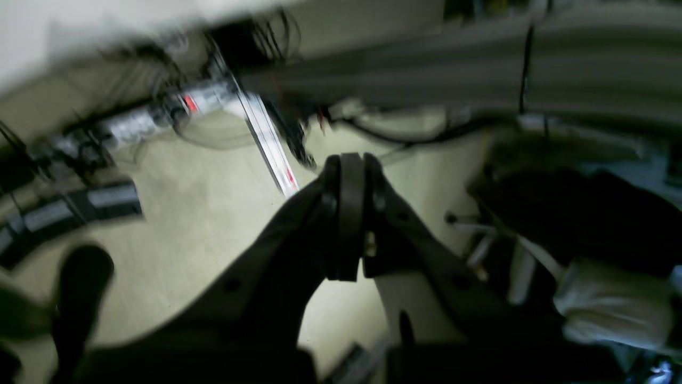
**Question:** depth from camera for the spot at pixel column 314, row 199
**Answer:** 95 mm

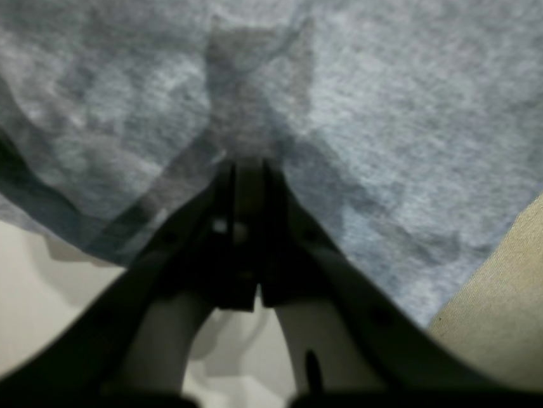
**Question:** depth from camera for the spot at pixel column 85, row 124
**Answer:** 116 mm

